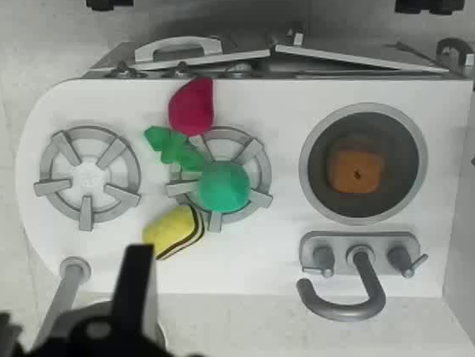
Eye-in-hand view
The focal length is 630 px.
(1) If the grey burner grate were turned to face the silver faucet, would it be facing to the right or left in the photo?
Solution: right
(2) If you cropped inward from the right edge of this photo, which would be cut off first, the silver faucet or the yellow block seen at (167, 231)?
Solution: the silver faucet
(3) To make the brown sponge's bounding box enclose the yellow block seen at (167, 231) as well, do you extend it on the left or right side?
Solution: left
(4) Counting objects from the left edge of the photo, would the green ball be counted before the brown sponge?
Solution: yes
